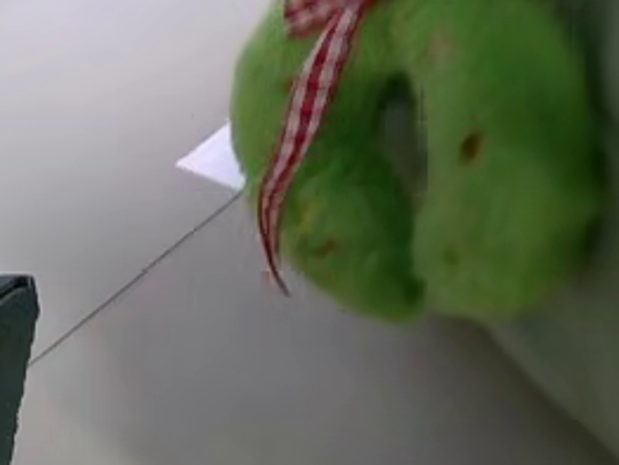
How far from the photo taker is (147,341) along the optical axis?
213mm

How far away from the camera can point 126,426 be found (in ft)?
0.634

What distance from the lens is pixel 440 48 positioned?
0.398 ft

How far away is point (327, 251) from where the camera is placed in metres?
0.148

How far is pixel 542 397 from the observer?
182 millimetres

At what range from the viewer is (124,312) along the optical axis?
22.3 centimetres

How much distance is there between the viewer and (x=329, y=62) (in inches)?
5.21

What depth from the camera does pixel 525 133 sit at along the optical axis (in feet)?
0.396

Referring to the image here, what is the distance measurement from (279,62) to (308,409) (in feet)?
0.261

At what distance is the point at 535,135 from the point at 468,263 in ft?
0.064

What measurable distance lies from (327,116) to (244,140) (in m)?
0.019

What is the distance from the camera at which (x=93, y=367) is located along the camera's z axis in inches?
8.25

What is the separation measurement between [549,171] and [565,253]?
0.014m

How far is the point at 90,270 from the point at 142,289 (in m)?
0.020

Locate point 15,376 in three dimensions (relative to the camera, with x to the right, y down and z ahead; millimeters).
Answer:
(-30, 14, 92)

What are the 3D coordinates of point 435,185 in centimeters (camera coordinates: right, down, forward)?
(1.7, -0.6, 12.8)

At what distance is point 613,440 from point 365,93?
0.071 m

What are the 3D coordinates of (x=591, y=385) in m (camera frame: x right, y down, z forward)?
(0.045, 0.025, 0.150)
